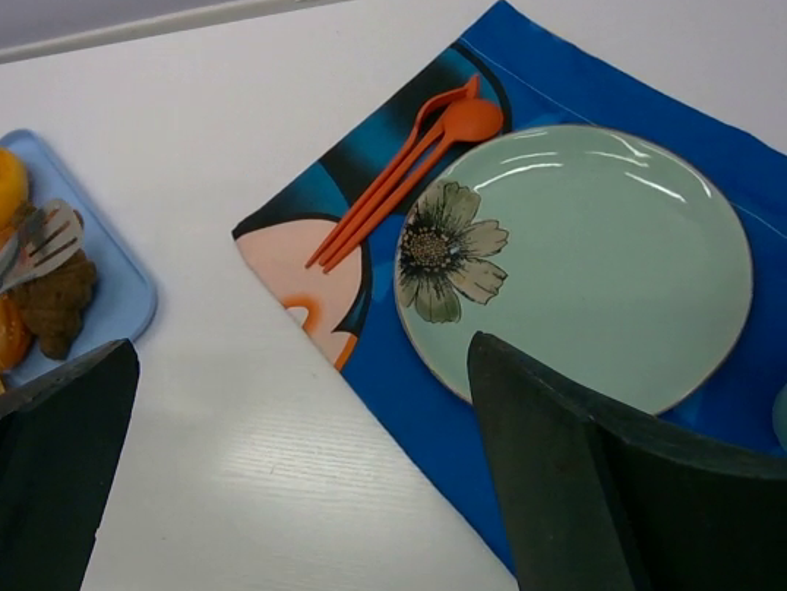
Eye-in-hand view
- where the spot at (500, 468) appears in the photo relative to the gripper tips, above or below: Below
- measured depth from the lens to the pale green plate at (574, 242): 14.1 inches
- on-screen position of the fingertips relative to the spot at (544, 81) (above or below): Below
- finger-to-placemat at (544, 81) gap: 14.0 inches
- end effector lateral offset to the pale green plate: Right by 6.4 inches
